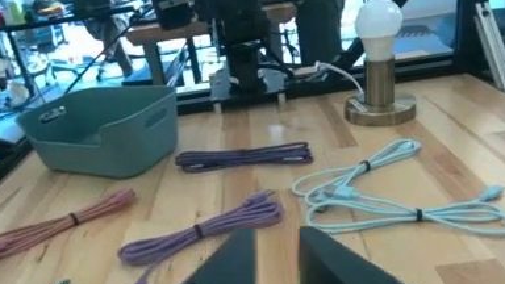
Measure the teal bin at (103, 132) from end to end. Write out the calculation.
Actual size ≈ 21.1 cm
Edges: (24, 132), (176, 132)
Apparent size = 176 - 24 = 152 px
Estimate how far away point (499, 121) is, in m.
0.517
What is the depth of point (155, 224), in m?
0.430
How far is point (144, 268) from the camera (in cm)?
37.0
